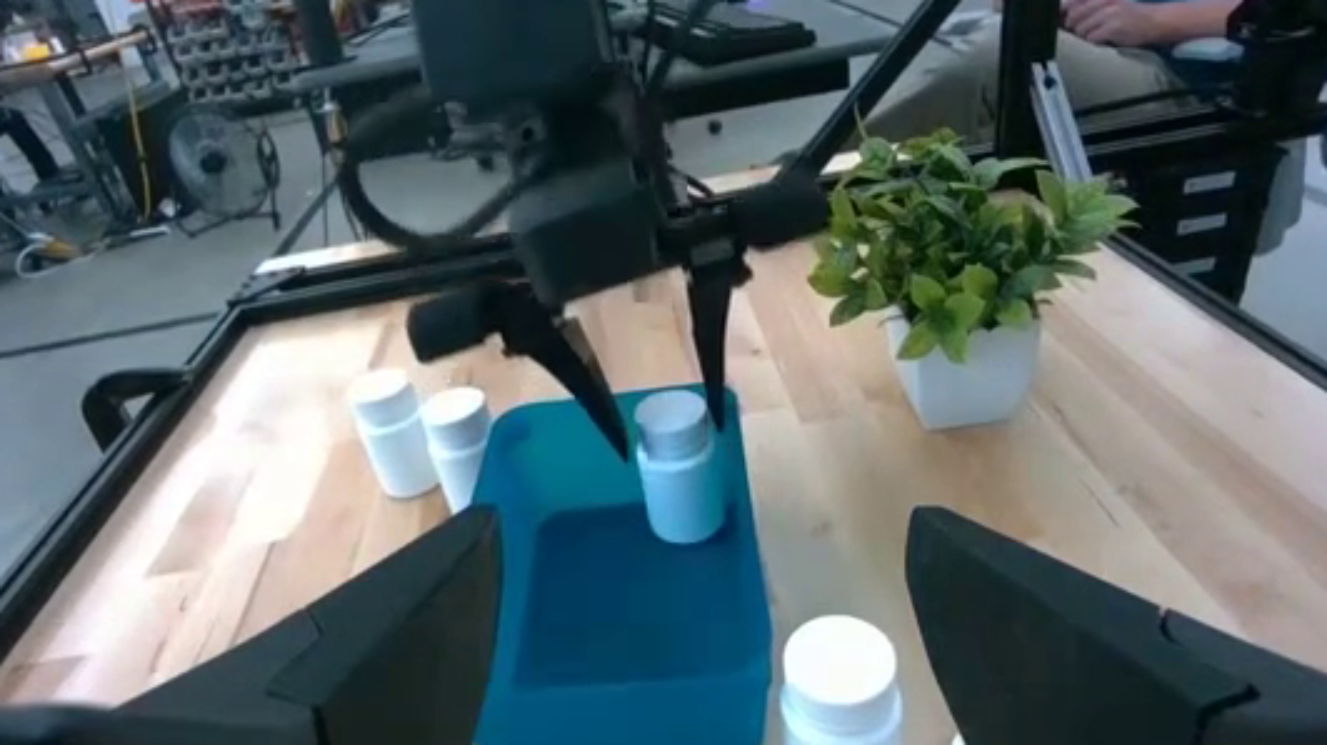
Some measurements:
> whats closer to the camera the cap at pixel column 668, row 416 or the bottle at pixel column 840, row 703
bottle
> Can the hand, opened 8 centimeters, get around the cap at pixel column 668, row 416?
Yep.
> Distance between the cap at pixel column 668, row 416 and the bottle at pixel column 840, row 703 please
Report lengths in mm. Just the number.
163
